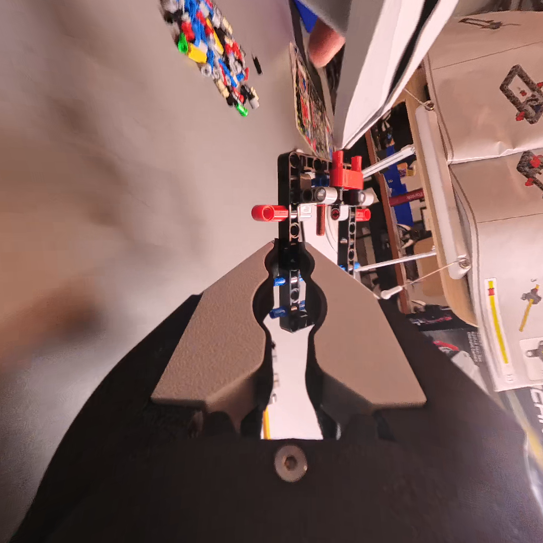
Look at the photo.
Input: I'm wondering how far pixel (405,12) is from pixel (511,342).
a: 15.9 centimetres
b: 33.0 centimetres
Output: b
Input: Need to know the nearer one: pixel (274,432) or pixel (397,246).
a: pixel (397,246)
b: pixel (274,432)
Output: b
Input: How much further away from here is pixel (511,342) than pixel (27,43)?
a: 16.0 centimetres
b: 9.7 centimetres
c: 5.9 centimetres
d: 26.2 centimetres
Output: a
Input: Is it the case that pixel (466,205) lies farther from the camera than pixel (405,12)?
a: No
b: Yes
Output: b
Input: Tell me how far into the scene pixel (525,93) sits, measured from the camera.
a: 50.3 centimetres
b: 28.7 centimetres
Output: b
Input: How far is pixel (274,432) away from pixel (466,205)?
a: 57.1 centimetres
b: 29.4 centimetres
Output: b
